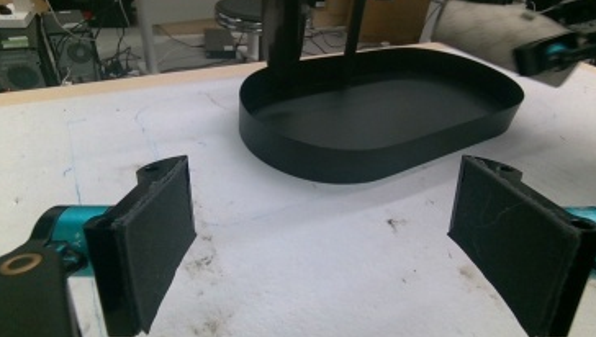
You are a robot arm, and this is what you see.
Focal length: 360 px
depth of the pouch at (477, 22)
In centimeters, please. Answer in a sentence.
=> It's about 29.0cm away.
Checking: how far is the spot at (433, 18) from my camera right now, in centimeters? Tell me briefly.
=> 209.2cm.
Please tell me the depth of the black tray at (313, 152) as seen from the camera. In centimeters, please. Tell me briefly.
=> Around 24.3cm.
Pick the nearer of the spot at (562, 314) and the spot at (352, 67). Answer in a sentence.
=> The nearer one is the spot at (562, 314).
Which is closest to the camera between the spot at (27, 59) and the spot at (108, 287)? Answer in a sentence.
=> The spot at (108, 287) sits closer.
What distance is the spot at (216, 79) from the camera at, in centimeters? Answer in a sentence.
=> It's roughly 38.1cm from the lens.
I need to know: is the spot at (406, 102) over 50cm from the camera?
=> no
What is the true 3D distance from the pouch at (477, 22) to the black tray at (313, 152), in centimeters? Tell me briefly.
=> approx 17.9cm
